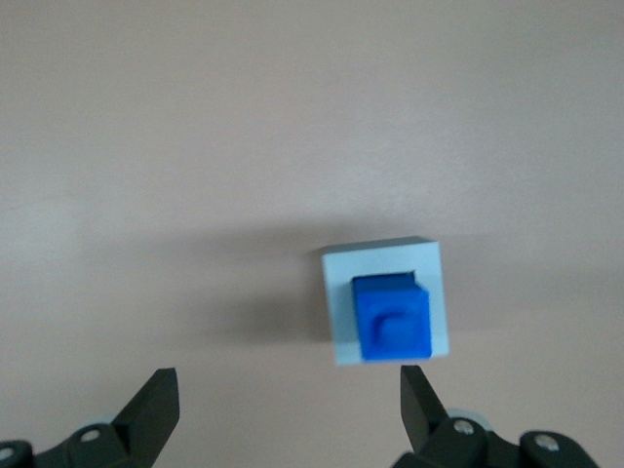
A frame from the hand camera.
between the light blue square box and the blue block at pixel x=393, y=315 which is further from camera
The light blue square box.
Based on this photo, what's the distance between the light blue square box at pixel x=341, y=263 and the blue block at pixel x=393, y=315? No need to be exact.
Approx. 73 mm.
